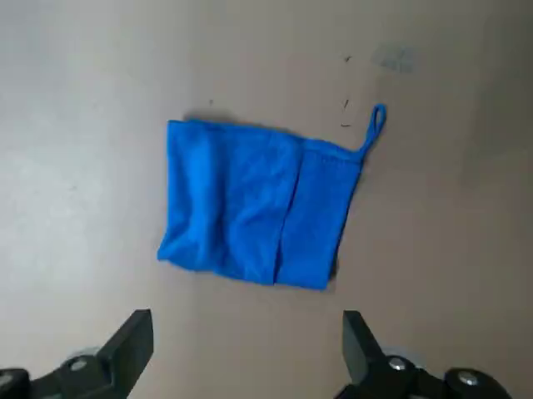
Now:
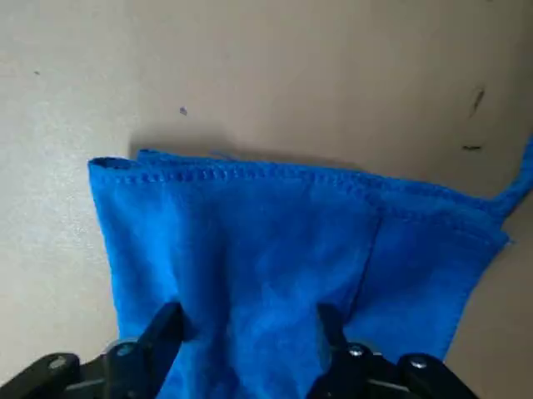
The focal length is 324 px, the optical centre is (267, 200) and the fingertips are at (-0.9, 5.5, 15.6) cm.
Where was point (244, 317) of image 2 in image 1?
[234, 210]
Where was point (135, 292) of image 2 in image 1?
[180, 192]
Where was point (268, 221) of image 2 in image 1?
[249, 155]
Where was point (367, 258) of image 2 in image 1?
[296, 177]
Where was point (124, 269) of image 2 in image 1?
[176, 178]
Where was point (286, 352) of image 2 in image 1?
[256, 235]
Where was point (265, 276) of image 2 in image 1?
[246, 188]
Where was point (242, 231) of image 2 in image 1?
[236, 161]
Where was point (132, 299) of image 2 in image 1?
[178, 196]
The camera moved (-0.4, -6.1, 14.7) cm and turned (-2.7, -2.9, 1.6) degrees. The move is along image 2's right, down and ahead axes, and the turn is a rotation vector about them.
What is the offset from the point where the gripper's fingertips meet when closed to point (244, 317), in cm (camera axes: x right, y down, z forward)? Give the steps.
In image 1: (234, 210)
Lens distortion: small
Without the rotation = (234, 210) rotated by (2.7, 2.9, -1.6) degrees = (251, 195)
Shift in y = 195 - 317 = -122 px
Pixels from centre = 195 - 200 = -5 px
Depth = (focal length * move down - pixels from centre * move ahead) / shift = (324 * (-6.1) - (-5) * 14.7) / (-122) = (-1976.4 - (-73.5)) / (-122) = -1902.9 / (-122) = 15.6 cm
Right of the camera = (x - centre x) * depth / focal length = (244 - 267) * 15.6 / 324 = -1.1 cm
Down from the camera = (y - centre y) * depth / focal length = (317 - 200) * 15.6 / 324 = 5.6 cm
Offset = (right, down, depth) - fingertips = (-1.1, 5.6, 15.6) - (-0.9, 5.5, 15.6) = (-0.2, 0.1, 0.0) cm
If I closed now, would that point be between the fingertips? yes
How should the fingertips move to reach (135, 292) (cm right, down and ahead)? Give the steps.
In image 1: (180, 192)
Lens distortion: small
Without the rotation = (180, 192) rotated by (2.7, 2.9, -1.6) degrees = (197, 179)
Shift in y = 179 - 292 = -113 px
Pixels from centre = 179 - 200 = -21 px
Depth = (focal length * move down - pixels from centre * move ahead) / shift = (324 * (-6.1) - (-21) * 14.7) / (-113) = (-1976.4 - (-308.7)) / (-113) = -1667.7 / (-113) = 14.8 cm
Right of the camera = (x - centre x) * depth / focal length = (135 - 267) * 14.8 / 324 = -6.0 cm
Down from the camera = (y - centre y) * depth / focal length = (292 - 200) * 14.8 / 324 = 4.2 cm
Offset = (right, down, depth) - fingertips = (-6.0, 4.2, 14.8) - (-0.9, 5.5, 15.6) = (-5.1, -1.3, -0.8) cm
If I closed now, would that point be between the fingertips? no
